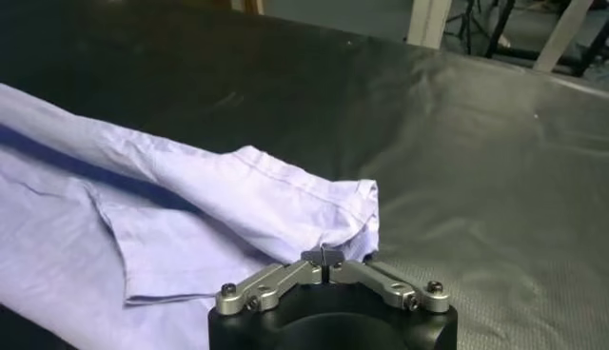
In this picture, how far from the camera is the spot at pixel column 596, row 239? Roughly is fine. 27cm.
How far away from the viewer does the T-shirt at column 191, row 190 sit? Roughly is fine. 26cm.
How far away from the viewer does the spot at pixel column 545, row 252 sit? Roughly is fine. 26cm.
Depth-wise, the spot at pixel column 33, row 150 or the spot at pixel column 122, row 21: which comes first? The spot at pixel column 33, row 150.
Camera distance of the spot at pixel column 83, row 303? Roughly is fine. 23cm.
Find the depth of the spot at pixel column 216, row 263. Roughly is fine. 25cm.
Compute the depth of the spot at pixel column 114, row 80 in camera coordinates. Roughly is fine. 47cm.
